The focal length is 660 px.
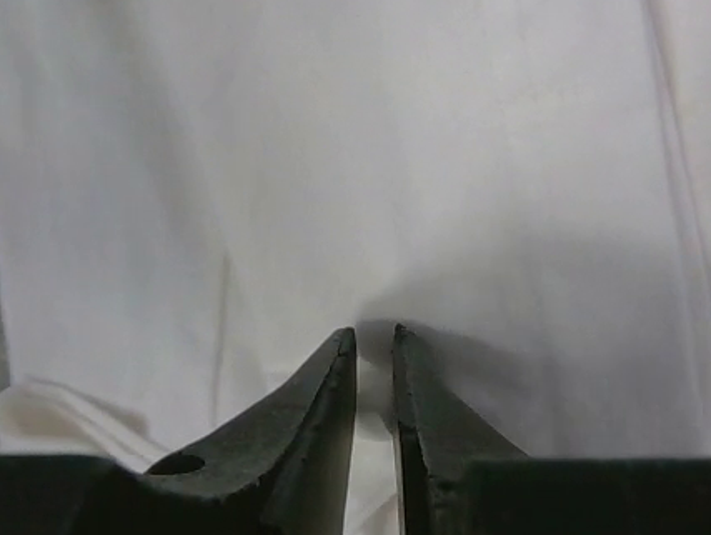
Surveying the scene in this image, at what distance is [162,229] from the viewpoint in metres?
0.182

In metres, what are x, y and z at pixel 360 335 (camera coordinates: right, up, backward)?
(0.001, -0.016, -0.159)

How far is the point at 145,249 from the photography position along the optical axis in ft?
0.614

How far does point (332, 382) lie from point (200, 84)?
87 mm

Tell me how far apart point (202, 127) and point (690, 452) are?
0.133 m

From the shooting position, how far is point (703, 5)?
0.347ft

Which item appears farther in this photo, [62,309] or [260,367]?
[62,309]

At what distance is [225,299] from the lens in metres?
0.180

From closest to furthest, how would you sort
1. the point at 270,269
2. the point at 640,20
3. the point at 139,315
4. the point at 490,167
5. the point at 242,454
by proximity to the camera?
the point at 242,454 → the point at 640,20 → the point at 490,167 → the point at 270,269 → the point at 139,315

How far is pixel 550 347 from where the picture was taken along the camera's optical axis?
0.134m

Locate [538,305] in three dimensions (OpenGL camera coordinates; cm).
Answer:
(3.8, -0.8, -13.2)

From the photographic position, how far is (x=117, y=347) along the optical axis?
0.669 ft

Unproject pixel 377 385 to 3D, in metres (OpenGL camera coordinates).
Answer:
(0.005, -0.029, -0.160)

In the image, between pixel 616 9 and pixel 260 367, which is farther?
pixel 260 367

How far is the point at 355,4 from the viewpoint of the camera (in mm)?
136

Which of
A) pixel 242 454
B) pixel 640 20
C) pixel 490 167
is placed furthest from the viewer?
pixel 490 167

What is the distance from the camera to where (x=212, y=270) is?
0.179 metres

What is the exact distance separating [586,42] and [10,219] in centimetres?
18.2

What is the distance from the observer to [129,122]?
176 mm

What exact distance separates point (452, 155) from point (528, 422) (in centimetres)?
6.1

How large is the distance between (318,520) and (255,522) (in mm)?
39

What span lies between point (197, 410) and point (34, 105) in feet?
0.326
